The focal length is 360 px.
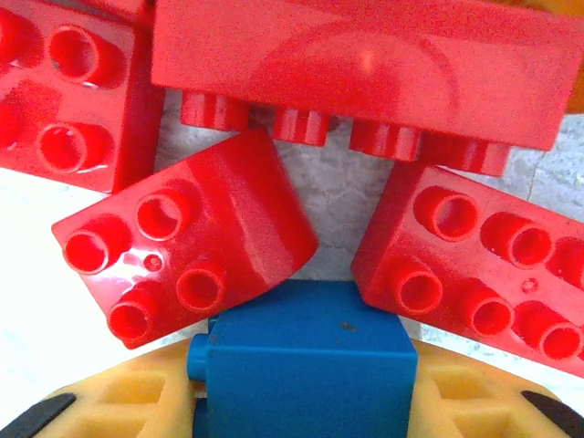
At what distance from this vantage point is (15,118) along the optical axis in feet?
0.223

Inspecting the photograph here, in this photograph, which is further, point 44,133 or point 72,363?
point 72,363

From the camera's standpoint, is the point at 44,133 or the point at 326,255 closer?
the point at 44,133

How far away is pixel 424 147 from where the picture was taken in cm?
7.3

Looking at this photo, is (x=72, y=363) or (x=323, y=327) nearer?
(x=323, y=327)

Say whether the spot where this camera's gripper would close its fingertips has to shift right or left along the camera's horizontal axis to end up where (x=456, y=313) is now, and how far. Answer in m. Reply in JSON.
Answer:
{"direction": "right", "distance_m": 0.034}

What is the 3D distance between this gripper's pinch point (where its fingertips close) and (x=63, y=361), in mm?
67

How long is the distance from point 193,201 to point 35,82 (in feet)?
0.121

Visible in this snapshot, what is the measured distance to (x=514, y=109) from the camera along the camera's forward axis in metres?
0.055

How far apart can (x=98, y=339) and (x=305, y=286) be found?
0.061 metres

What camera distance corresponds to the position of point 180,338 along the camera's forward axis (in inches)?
3.85

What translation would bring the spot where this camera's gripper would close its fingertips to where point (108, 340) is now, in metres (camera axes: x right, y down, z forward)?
(-0.053, -0.001, 0.006)

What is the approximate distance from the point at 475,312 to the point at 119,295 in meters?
0.077

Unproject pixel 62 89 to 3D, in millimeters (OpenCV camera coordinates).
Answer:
(-44, -25, 67)

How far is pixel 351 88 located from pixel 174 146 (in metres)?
0.050

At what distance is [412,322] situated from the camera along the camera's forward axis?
9.6 cm

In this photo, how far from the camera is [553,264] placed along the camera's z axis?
2.97 inches

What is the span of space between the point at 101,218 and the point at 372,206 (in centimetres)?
6.2

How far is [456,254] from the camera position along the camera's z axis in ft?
0.244

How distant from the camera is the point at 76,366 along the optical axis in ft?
0.331

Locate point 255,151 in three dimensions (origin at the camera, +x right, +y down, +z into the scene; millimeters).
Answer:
(-8, -14, 76)

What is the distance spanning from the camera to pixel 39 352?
3.94 inches

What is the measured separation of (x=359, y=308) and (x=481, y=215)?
3.2cm

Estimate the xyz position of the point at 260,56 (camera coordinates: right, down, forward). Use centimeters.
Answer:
(-0.5, -2.5, 5.3)
